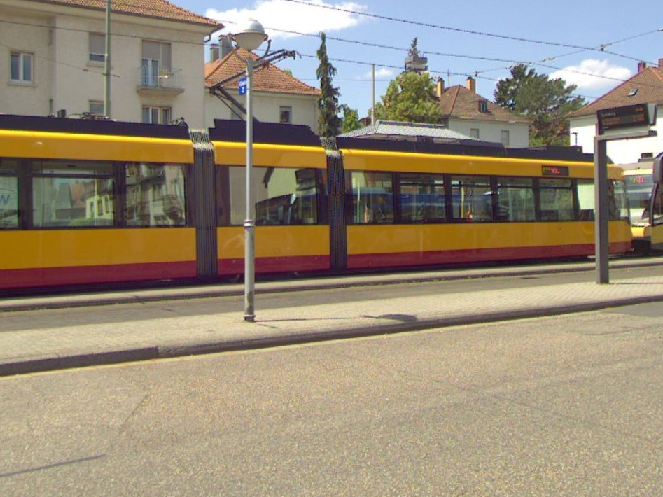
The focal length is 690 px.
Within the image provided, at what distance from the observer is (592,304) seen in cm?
1149

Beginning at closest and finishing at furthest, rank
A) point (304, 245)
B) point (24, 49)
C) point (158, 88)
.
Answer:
point (304, 245) < point (24, 49) < point (158, 88)

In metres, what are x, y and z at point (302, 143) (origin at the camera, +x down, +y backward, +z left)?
(-2.30, -15.60, 0.67)

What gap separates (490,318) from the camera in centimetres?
981

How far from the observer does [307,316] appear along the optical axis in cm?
858

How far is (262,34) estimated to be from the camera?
349 inches

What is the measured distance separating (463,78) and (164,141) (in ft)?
230

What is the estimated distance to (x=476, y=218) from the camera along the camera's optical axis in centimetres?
1904

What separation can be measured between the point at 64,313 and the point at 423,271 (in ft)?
28.9

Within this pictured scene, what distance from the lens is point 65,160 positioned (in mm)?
14373

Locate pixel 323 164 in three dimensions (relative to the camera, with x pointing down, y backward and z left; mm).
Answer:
(-1891, -16007, 193)

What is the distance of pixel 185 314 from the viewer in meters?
8.72

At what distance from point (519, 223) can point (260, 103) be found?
110ft

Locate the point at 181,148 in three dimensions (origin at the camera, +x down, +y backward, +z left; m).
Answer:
(-1.95, -13.66, 3.05)

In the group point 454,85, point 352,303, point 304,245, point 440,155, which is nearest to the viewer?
point 352,303

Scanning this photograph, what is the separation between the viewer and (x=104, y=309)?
390 inches

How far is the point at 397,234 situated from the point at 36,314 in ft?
32.6

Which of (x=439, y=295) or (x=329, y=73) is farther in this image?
(x=329, y=73)

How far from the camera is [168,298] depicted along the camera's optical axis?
36.7ft

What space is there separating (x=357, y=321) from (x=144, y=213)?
6.45m

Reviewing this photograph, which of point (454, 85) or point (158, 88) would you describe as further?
point (454, 85)

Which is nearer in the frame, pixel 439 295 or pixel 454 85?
pixel 439 295

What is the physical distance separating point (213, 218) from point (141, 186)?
5.67ft
